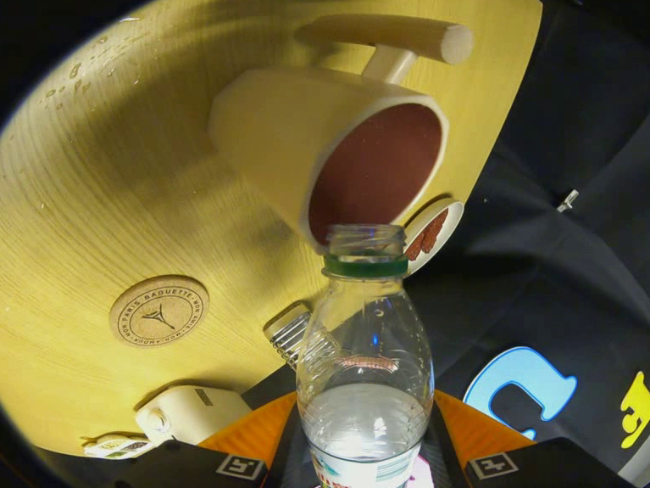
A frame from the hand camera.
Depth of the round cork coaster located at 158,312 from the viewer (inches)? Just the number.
8.5

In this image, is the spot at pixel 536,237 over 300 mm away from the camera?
Yes

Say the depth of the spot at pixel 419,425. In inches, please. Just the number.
3.3

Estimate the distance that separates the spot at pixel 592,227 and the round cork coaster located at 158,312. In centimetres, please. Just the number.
113.2

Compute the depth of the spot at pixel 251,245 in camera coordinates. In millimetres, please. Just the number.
259

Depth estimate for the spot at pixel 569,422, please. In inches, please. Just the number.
13.6

